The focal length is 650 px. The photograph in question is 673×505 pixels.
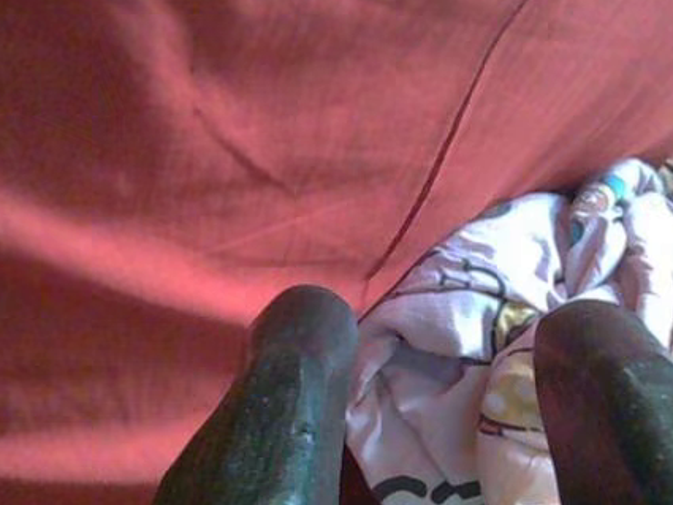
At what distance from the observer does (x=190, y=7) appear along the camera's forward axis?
14.0cm

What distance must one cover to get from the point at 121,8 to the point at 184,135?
1.45 inches

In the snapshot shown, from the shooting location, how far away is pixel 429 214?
1.100 feet

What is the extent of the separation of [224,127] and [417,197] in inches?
5.55

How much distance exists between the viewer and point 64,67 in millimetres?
134

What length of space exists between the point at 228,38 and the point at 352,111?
0.192 ft

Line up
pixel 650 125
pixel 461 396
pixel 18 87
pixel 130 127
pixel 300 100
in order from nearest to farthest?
1. pixel 18 87
2. pixel 130 127
3. pixel 300 100
4. pixel 461 396
5. pixel 650 125

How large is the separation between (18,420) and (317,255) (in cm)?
11.9

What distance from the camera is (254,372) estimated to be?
0.07m

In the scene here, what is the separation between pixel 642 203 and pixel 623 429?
1.666 ft

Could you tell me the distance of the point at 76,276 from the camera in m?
0.17

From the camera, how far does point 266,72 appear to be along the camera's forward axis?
6.55 inches

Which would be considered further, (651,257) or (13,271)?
(651,257)

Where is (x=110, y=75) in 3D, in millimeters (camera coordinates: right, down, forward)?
(-48, -37, 140)

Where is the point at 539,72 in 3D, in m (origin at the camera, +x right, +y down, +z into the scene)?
(0.090, -0.081, 0.281)

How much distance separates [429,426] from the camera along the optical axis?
385 mm

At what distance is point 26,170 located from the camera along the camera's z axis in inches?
5.68

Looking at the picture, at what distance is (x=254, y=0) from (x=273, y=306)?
8.2 cm

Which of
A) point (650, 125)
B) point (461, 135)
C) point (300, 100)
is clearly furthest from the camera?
point (650, 125)

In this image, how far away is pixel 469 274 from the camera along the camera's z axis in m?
0.41

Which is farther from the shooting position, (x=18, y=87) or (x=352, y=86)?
(x=352, y=86)

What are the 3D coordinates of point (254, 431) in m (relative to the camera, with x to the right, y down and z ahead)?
(-0.008, 0.018, 0.063)

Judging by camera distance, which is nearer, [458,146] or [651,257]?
[458,146]
